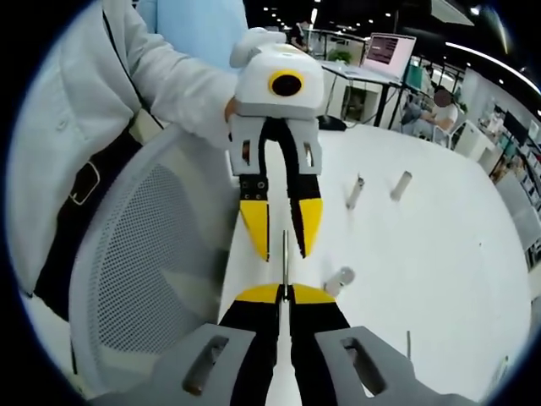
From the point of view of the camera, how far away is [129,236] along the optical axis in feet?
0.490

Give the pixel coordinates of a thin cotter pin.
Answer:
[284,253]

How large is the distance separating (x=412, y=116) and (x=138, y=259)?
2348 millimetres

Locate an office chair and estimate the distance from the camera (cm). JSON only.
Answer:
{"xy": [152, 253], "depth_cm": 17.6}

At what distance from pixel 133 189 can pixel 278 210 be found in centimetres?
22.2

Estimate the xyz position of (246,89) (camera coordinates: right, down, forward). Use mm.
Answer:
(-26, -90, 116)

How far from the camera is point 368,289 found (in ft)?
0.686

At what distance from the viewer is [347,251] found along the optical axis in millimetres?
249

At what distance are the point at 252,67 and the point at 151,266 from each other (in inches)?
9.18

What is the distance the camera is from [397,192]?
303 mm

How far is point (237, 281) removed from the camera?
22.1cm

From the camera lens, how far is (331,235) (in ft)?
0.874

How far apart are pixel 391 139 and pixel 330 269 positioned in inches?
19.58

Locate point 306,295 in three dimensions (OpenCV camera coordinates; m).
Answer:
(0.016, 0.052, 0.094)

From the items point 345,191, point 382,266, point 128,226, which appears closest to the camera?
point 128,226

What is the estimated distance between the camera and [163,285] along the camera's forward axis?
178 millimetres

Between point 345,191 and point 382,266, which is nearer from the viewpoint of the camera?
point 382,266

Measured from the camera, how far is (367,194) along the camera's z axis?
32.2 cm

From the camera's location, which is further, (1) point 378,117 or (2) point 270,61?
(1) point 378,117
